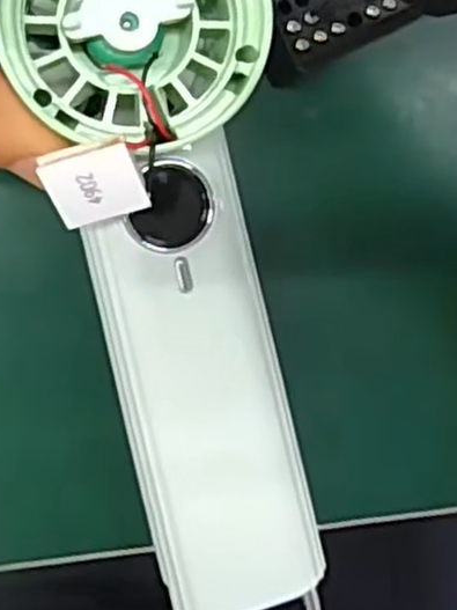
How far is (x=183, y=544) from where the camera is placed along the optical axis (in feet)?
0.687

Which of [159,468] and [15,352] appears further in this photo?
[15,352]

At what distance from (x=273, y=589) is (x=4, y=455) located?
0.278 ft

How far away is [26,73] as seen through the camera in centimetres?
17.0

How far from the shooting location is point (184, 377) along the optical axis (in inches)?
7.98

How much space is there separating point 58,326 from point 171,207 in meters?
0.068

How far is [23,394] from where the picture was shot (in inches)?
9.57

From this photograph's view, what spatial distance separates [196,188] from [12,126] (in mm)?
47

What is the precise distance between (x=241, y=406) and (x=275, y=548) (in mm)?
36

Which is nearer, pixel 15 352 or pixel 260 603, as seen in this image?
pixel 260 603

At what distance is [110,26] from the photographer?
180 mm

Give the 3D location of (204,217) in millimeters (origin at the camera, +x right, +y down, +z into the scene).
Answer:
(-6, -21, 195)

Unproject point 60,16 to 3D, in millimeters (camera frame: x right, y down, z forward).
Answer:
(-38, -65, 177)

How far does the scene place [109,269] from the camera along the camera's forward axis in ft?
0.644

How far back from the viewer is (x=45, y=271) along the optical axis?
23.8cm

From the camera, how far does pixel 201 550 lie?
0.210 metres

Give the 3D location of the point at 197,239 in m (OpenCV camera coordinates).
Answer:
(-0.008, -0.016, 0.196)

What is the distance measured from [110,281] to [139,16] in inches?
2.51

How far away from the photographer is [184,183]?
0.193m

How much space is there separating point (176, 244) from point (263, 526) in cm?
7.2
